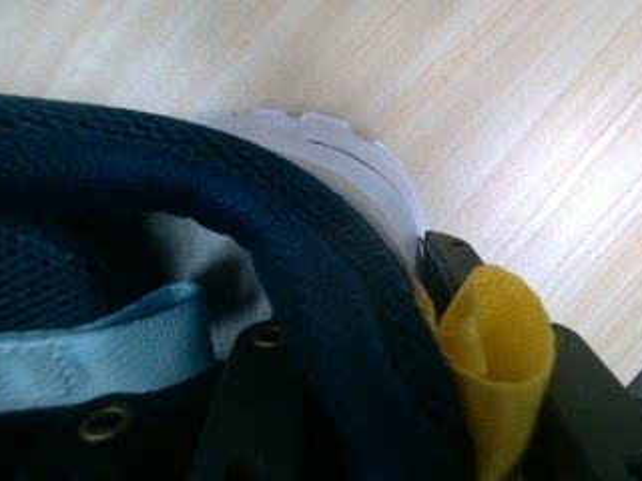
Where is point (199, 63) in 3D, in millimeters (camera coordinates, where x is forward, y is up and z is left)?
(123, 50, 34)

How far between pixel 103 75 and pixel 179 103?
0.067 ft

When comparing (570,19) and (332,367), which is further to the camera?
(570,19)

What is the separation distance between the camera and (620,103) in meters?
0.144

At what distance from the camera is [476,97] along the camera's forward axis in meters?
0.137

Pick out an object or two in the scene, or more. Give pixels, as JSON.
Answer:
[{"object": "navy mesh heel collar", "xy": [219, 189]}]

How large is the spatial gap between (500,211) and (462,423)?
103 mm

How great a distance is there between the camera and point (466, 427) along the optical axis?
0.196 feet

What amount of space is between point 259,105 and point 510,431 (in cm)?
10.5

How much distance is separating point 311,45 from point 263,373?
0.098 meters

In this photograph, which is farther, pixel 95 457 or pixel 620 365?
pixel 620 365

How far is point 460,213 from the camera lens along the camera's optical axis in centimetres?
14.5

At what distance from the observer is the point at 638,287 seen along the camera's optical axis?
6.31 inches

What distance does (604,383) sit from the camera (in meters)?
0.062

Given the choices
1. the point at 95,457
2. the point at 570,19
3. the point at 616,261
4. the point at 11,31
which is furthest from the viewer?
the point at 616,261

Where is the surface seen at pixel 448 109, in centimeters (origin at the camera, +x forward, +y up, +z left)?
(13.6, 4.2, -4.1)

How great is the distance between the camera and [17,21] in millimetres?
115

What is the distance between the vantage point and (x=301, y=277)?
0.063m
